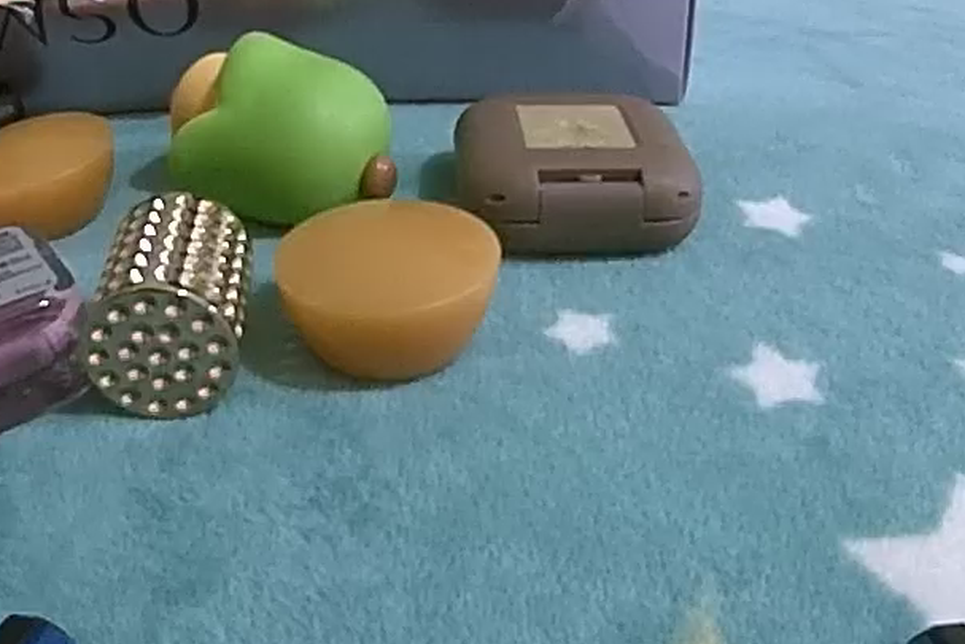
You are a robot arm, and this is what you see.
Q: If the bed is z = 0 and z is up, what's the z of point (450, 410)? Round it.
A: 0 in
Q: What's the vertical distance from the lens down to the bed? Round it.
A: 4 in
